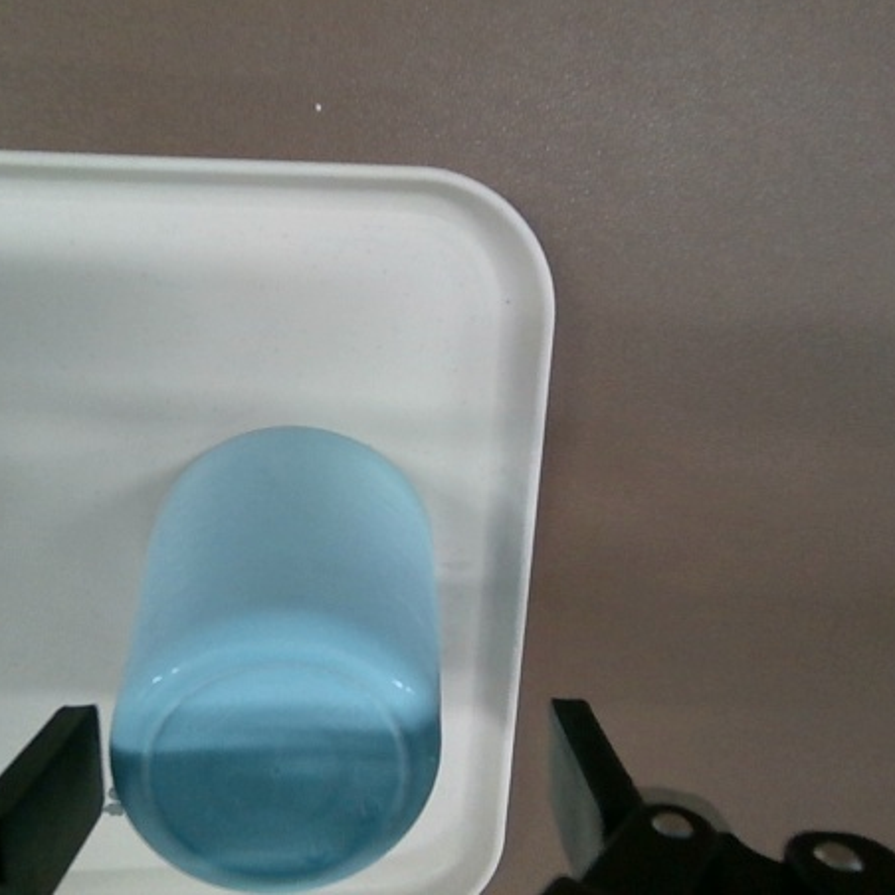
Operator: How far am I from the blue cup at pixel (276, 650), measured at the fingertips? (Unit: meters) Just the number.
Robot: 0.053
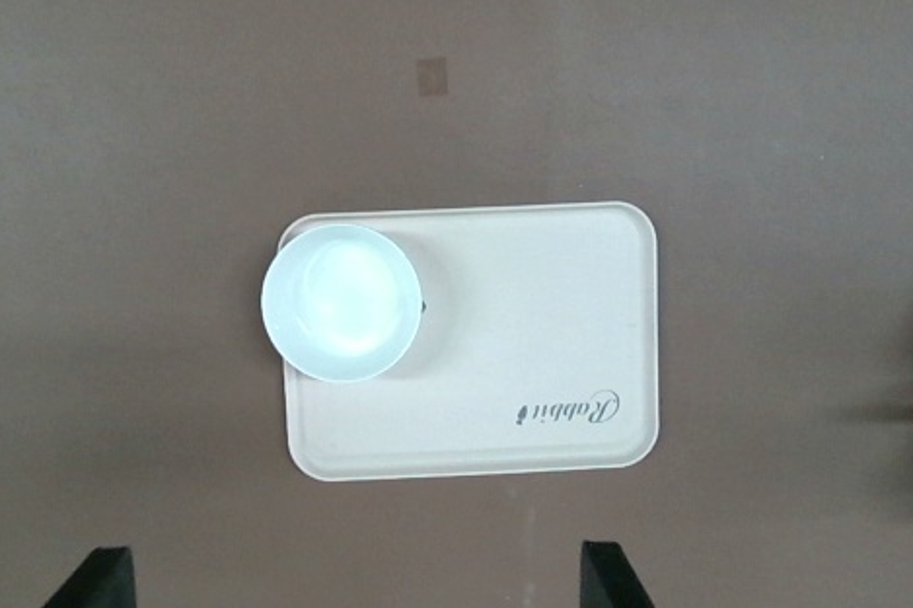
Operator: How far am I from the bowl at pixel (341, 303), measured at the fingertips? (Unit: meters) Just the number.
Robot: 0.437
